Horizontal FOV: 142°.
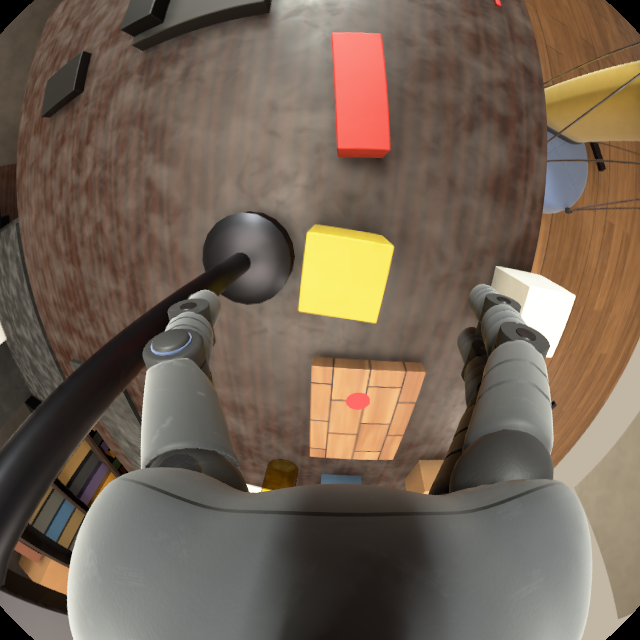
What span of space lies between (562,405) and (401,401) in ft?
7.09

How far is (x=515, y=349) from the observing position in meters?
0.07

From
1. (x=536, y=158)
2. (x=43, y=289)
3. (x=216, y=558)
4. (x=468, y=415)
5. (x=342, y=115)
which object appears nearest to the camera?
(x=216, y=558)

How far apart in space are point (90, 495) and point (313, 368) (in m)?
2.17

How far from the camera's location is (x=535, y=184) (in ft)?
0.73

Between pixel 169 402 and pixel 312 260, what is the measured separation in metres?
0.19

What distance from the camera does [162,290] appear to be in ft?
1.10

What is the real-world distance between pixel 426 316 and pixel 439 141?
0.727 ft

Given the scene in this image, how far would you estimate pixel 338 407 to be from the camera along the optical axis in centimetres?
37.3

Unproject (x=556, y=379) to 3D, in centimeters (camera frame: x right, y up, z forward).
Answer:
(165.5, -41.7, 124.0)

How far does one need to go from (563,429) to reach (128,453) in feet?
10.09

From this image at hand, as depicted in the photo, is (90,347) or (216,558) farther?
(90,347)

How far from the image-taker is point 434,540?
0.068ft

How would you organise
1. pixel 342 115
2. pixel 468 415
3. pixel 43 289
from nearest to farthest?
pixel 468 415 < pixel 342 115 < pixel 43 289

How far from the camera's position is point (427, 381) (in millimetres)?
370

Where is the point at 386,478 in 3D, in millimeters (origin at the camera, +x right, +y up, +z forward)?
(154, -366, 507)

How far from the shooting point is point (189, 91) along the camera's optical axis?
0.21 meters

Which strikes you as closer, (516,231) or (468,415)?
(468,415)

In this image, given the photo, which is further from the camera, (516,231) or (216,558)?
(516,231)

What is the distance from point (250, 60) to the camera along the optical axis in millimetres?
189

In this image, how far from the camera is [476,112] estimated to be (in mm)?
196

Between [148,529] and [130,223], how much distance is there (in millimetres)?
407

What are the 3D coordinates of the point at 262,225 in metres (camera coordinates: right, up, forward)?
(-0.061, 0.100, 0.256)
